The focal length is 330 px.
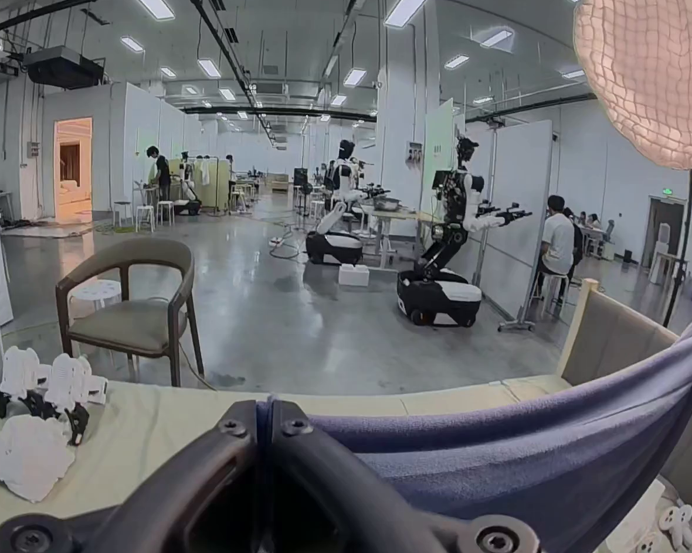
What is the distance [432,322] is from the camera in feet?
8.937

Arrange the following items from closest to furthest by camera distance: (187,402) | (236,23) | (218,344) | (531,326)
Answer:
1. (187,402)
2. (218,344)
3. (531,326)
4. (236,23)

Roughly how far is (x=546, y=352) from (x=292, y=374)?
2081 millimetres

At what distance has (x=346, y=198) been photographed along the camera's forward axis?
12.891 feet

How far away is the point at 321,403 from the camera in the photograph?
3.113 ft

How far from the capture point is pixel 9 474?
1.144ft

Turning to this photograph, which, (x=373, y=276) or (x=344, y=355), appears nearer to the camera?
(x=344, y=355)

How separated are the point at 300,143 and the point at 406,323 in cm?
563.4

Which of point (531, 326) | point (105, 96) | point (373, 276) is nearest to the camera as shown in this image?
point (531, 326)

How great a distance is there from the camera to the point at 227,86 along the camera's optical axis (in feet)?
21.124

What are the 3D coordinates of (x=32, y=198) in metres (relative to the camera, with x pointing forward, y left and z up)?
(4.591, 6.401, 1.621)

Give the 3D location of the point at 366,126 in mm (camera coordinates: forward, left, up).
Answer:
(6875, -560, 3256)

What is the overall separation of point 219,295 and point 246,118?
210.13 inches

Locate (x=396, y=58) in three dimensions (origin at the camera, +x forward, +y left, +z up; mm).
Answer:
(5243, -1136, 3913)

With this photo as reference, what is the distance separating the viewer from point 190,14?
442.9cm

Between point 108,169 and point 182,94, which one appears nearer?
point 108,169

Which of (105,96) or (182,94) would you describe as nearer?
(105,96)

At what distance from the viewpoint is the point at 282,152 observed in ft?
22.920

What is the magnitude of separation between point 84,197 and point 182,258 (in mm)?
6326

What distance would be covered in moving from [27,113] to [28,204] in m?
1.990

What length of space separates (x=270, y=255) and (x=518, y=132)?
327.6cm

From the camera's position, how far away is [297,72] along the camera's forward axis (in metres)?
7.126

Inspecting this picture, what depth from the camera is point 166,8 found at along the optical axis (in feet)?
9.650
